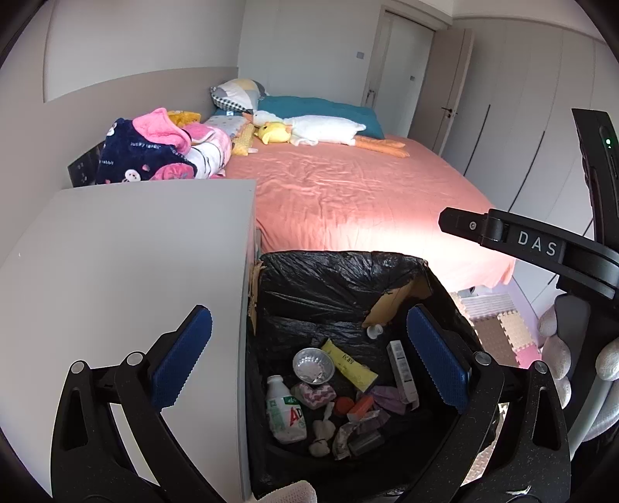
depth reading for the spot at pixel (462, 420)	4.2 centimetres
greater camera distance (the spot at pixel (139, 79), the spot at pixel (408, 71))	the spot at pixel (408, 71)
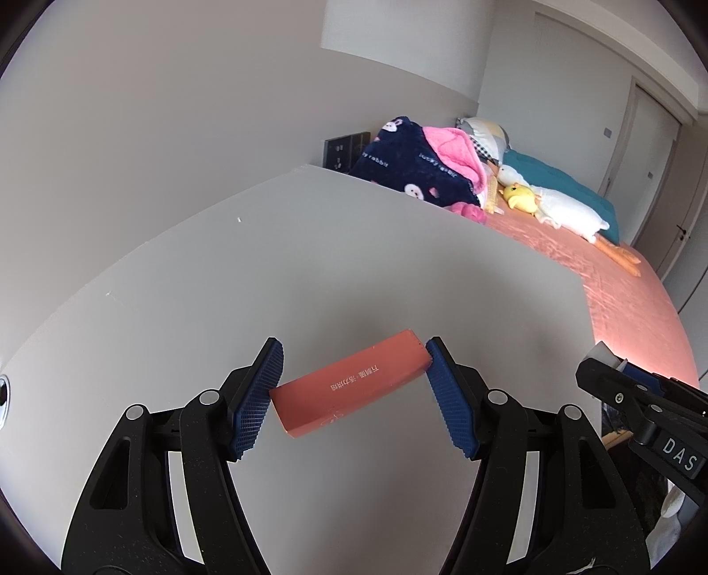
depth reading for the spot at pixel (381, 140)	51.0 centimetres
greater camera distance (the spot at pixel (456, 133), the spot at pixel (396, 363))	the spot at pixel (456, 133)
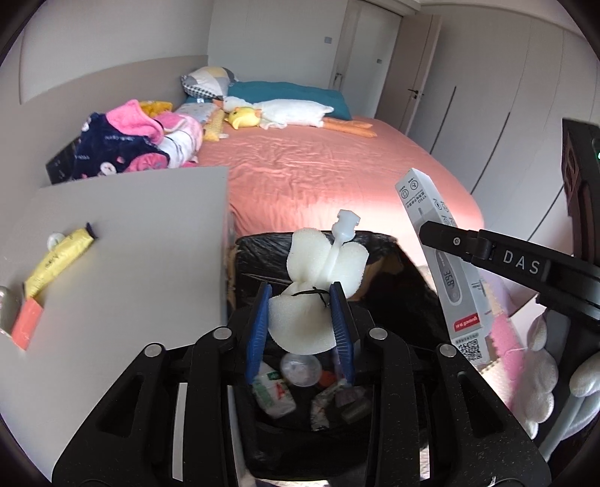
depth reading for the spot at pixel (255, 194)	80.8 centimetres
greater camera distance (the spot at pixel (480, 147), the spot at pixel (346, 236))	the spot at pixel (480, 147)
